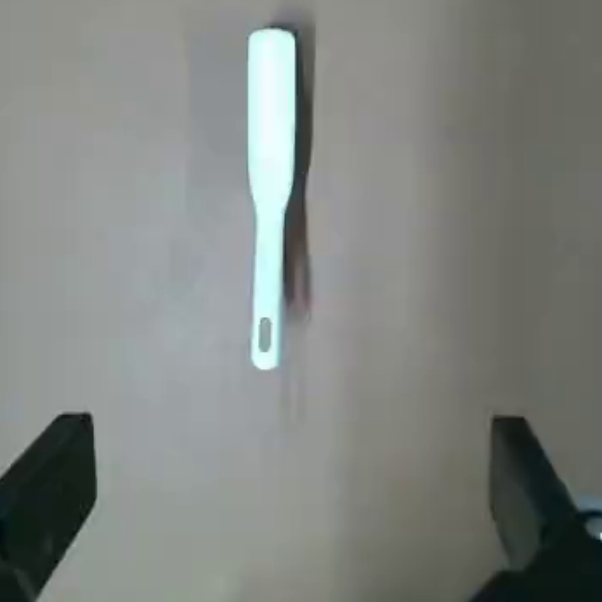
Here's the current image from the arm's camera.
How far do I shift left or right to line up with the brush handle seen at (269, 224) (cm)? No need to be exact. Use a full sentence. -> The lateral offset of the brush handle seen at (269, 224) from the gripper fingertips is 5 cm to the left.
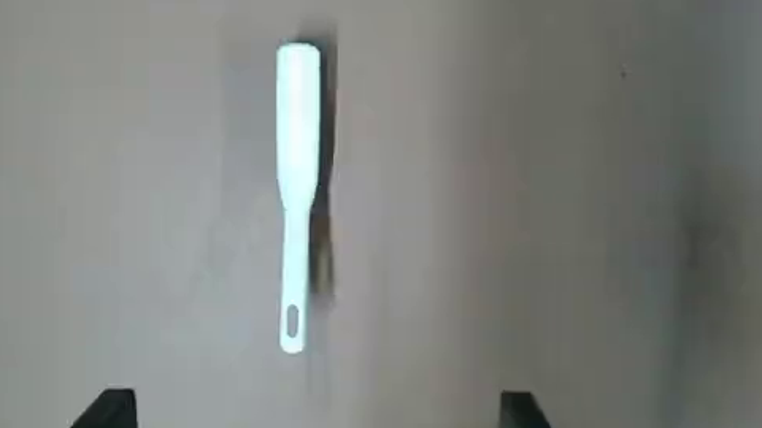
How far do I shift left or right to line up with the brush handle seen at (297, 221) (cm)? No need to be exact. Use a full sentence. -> The lateral offset of the brush handle seen at (297, 221) from the gripper fingertips is 5 cm to the left.
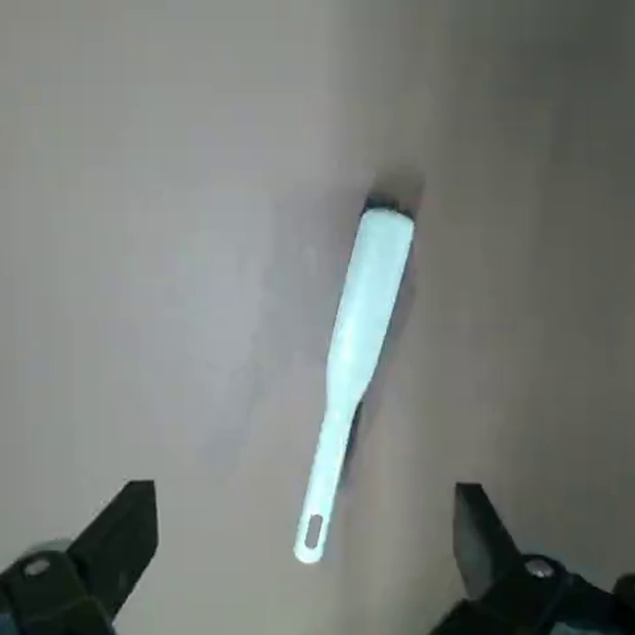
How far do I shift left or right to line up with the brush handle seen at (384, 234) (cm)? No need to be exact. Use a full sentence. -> The lateral offset of the brush handle seen at (384, 234) from the gripper fingertips is 4 cm to the right.
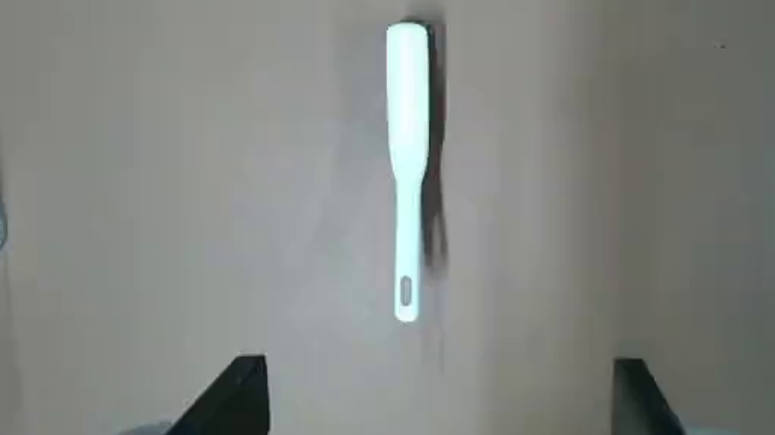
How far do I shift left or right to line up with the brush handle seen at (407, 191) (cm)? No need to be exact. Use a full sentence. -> The lateral offset of the brush handle seen at (407, 191) from the gripper fingertips is 6 cm to the left.
